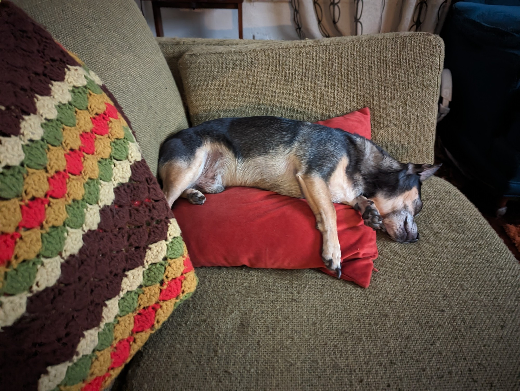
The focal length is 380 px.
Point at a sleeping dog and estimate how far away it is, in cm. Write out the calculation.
Position in the image: (298, 172)
Edges: (162, 145), (418, 197)
Size in the image = sqrt((418 - 162)**2 + (197 - 145)**2) = 261 px
Physical size ~ 62.2 cm
Distance from the camera = focal length * physical size / size in the image = 380 * 62.2 / 261 = 90.6 cm
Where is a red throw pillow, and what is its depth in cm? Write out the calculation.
Position in the image: (276, 226)
Edges: (182, 235), (362, 220)
Size in the image = sqrt((362 - 182)**2 + (235 - 220)**2) = 181 px
Physical size ~ 35.0 cm
Distance from the camera = focal length * physical size / size in the image = 380 * 35.0 / 181 = 73.5 cm
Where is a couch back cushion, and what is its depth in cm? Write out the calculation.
Position in the image: (326, 85)
Edges: (180, 72), (438, 91)
Size in the image = sqrt((438 - 180)**2 + (91 - 72)**2) = 259 px
Physical size ~ 63.3 cm
Distance from the camera = focal length * physical size / size in the image = 380 * 63.3 / 259 = 92.9 cm
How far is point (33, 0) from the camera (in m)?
0.711
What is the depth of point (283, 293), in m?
0.699
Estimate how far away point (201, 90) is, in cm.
95.0
